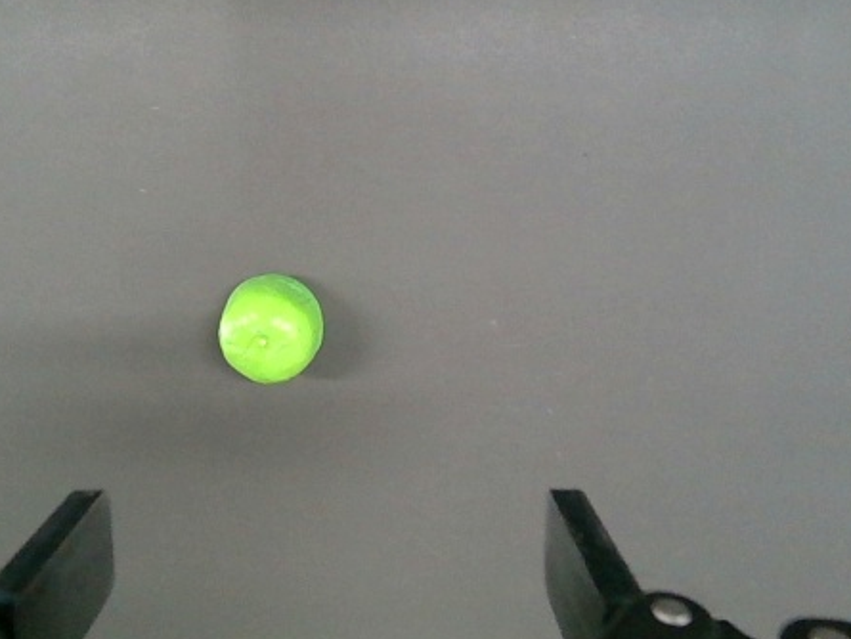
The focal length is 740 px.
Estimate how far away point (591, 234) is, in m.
0.564
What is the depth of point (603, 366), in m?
0.581
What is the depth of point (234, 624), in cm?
63.4
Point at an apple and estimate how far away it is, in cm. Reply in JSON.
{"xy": [272, 328], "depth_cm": 52.4}
